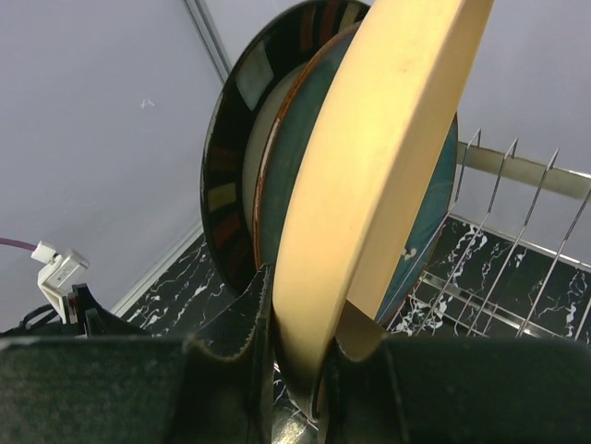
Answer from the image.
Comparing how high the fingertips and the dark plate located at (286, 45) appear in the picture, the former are lower.
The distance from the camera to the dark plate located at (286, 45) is 20 cm.
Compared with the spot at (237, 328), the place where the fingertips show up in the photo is higher.
